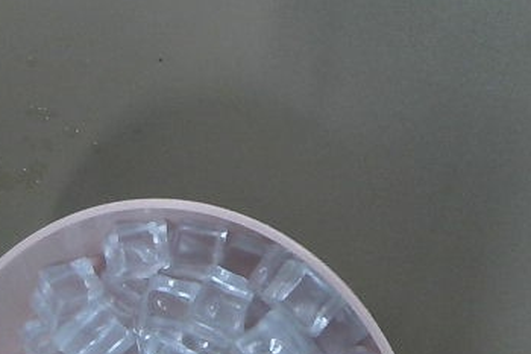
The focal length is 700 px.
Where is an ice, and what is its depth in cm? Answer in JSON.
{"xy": [298, 289], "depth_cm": 26.5}
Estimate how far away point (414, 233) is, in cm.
34.1
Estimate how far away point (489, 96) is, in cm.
34.2
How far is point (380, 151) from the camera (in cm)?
34.8
